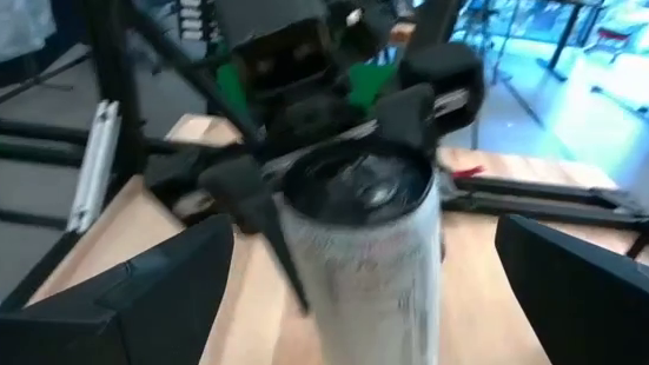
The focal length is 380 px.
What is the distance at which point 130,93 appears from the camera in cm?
46.3

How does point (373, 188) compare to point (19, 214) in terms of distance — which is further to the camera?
point (19, 214)

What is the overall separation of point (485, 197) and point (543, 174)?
172mm

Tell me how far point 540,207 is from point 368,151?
1.631ft

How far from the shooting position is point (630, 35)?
12.247 ft

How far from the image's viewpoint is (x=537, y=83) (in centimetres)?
365.8

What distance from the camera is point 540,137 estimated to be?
8.789ft

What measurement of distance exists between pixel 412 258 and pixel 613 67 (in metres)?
5.042

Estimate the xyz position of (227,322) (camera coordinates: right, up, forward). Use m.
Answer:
(-0.091, -0.131, 0.369)

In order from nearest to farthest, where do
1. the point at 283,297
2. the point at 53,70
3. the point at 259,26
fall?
the point at 259,26 < the point at 283,297 < the point at 53,70

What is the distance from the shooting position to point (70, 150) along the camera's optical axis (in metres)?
0.542

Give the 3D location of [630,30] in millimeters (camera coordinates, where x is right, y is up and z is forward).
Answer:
(3148, 1564, 3710)

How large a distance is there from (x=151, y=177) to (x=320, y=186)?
101mm

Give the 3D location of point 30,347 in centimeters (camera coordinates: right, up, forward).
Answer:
(-3.4, -1.9, 4.6)

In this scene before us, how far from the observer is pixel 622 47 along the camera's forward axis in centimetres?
380.0

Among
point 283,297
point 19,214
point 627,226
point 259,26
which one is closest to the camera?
point 259,26

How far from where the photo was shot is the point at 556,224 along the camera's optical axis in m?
0.538

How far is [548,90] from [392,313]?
410.9 cm

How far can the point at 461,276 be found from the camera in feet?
1.453

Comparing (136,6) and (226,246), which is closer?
(226,246)

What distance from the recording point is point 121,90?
45.4 centimetres

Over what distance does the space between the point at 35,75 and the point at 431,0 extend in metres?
2.957

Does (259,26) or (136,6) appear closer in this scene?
(259,26)
